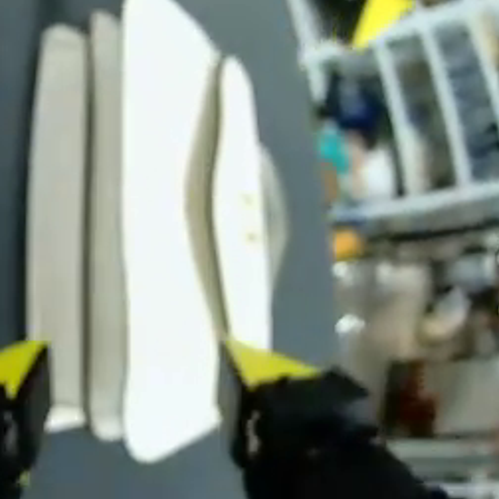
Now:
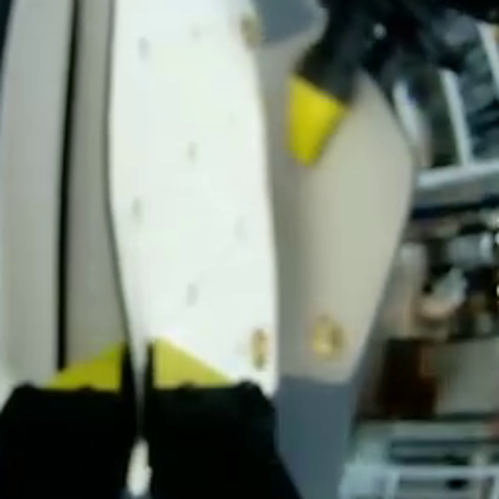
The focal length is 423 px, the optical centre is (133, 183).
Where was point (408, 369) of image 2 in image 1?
[410, 389]
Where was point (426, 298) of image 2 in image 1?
[428, 318]
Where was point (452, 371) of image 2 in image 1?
[454, 390]
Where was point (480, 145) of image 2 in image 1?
[479, 167]
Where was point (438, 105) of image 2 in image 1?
[438, 129]
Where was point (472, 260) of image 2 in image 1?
[474, 280]
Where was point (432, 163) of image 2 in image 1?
[432, 185]
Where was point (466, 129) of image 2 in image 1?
[465, 152]
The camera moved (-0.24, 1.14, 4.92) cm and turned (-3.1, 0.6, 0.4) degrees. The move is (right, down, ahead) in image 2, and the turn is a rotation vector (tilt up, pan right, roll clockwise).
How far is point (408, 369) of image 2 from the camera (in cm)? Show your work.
Match in image 1: (410, 389)
Lens distortion: too large to triangulate
Estimated depth ≈ 309.5 cm
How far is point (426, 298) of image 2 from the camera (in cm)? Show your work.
Match in image 1: (428, 318)
Lens distortion: too large to triangulate
Estimated depth ≈ 308.9 cm
